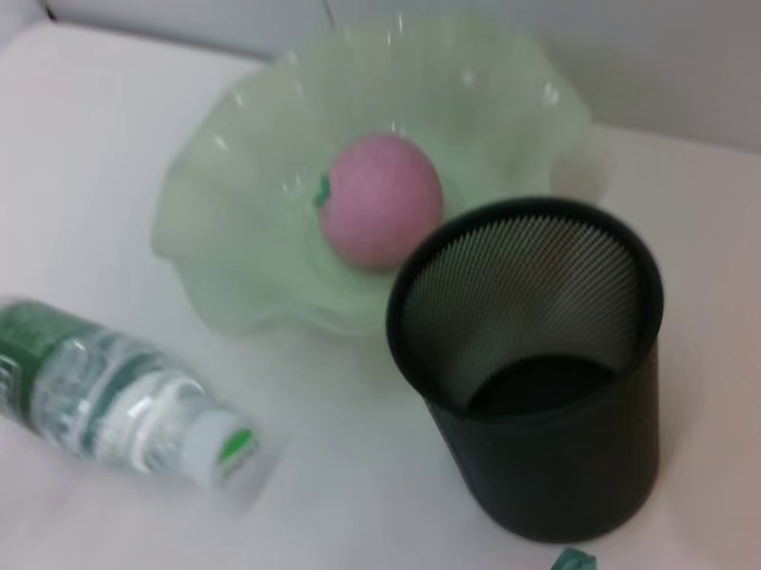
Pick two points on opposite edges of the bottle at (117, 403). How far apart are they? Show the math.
True span ≈ 5.6 cm
Opposite edges: (96, 460), (141, 341)
Span in pixels = √((141 − 96)² + (460 − 341)²) = 127 px
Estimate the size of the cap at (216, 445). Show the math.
True span ≈ 3.1 cm
Opposite edges: (187, 475), (243, 419)
Span in pixels = √((243 − 187)² + (475 − 419)²) = 79 px
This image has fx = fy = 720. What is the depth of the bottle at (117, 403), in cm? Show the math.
Distance = focal length × true span / span in pixels = 720 × 5.6 / 127 = 31.7 cm
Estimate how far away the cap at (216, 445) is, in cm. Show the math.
Distance = focal length × true span / span in pixels = 720 × 3.1 / 79 = 28.3 cm
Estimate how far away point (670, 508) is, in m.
0.271
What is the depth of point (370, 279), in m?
0.375
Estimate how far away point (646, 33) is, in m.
0.342
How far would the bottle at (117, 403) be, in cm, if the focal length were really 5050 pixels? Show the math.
Distance = focal length × true span / span in pixels = 5050 × 5.6 / 127 = 222.7 cm
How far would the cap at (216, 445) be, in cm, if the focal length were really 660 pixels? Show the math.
Distance = focal length × true span / span in pixels = 660 × 3.1 / 79 = 25.9 cm
